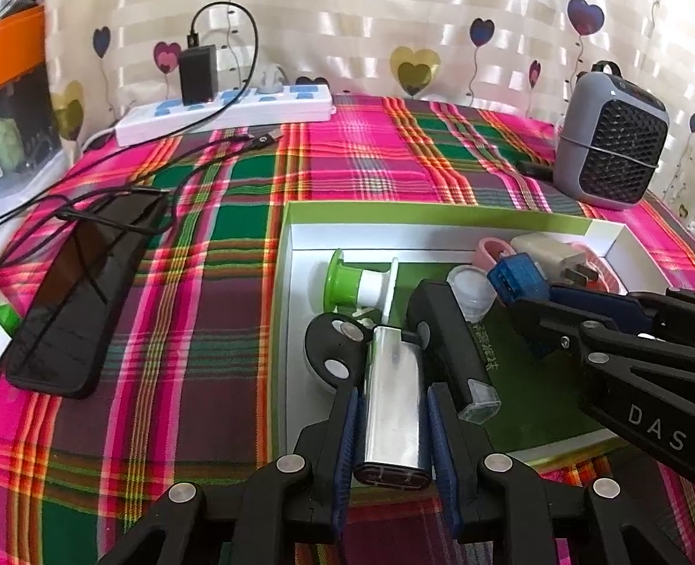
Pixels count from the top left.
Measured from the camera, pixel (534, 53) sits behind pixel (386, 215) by 201mm.
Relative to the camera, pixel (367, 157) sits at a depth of 306mm.
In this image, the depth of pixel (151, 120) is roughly 324mm.
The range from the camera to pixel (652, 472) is 114mm.
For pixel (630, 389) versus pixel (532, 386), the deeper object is pixel (532, 386).
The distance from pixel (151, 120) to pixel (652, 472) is 509mm.
